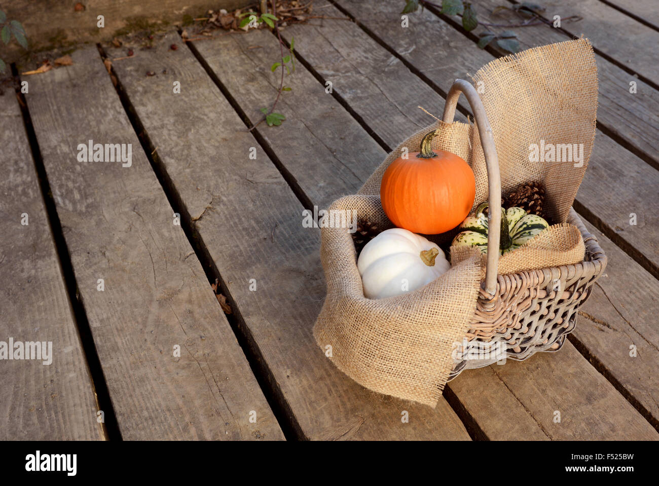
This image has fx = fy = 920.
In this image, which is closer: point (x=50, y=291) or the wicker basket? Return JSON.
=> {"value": "wicker basket"}
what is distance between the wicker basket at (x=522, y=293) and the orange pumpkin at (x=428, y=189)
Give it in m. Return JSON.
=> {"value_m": 0.20}
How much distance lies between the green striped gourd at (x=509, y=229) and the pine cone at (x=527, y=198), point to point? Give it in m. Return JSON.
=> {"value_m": 0.06}
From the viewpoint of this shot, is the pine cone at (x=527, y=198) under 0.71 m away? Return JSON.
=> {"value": false}
